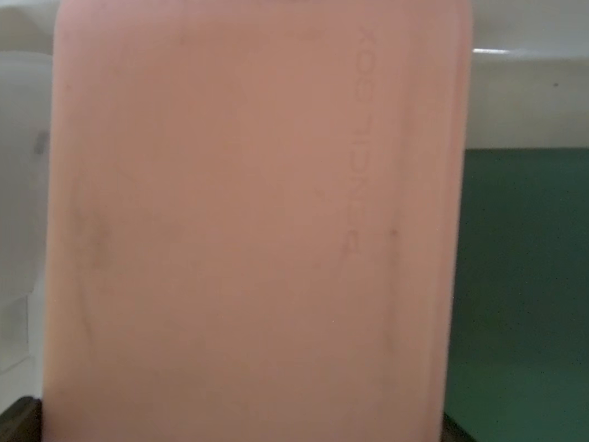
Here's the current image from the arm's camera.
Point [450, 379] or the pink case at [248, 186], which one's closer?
the pink case at [248, 186]

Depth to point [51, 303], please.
approximately 3.2 in

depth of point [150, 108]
approximately 3.0 in

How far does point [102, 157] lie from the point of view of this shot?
approximately 3.1 in

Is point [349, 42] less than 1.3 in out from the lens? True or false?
false

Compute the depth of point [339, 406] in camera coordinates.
approximately 3.3 in

